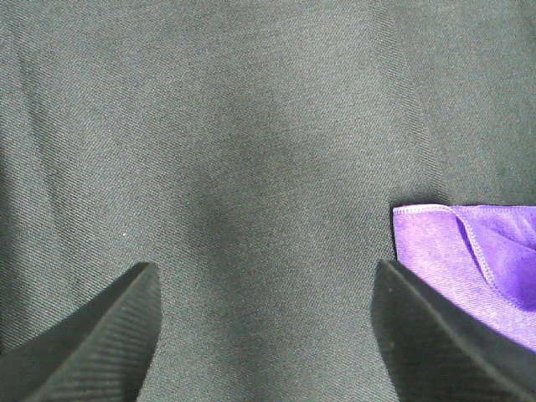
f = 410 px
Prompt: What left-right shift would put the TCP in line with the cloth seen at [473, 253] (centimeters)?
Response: right 15.1

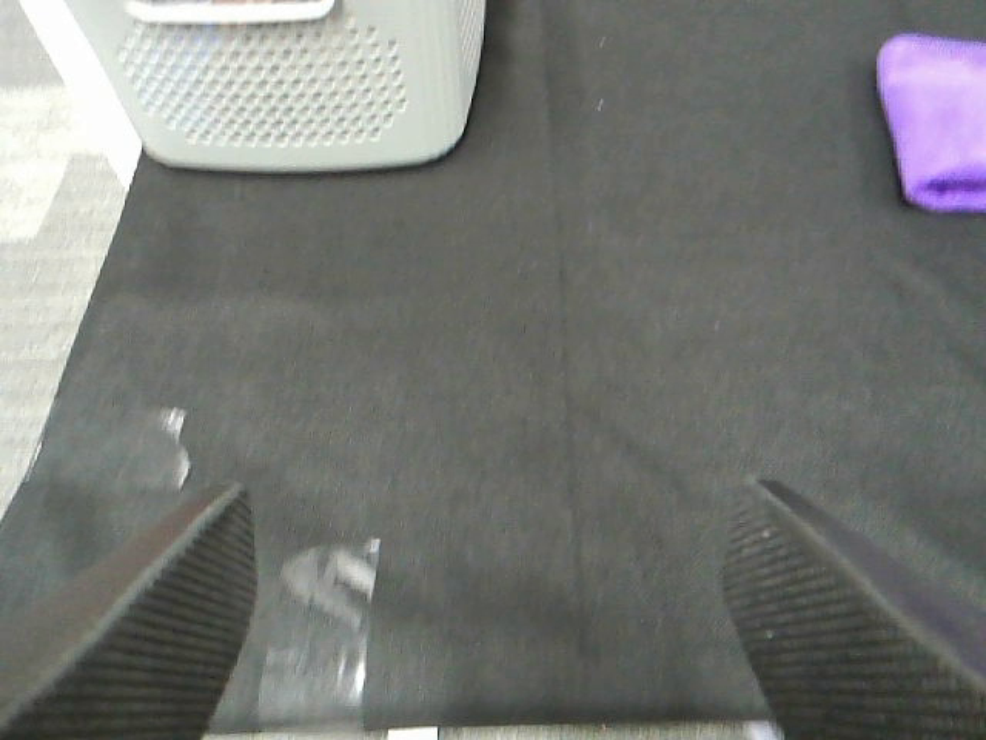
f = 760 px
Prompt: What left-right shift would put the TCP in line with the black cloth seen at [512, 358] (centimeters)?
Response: right 1.5

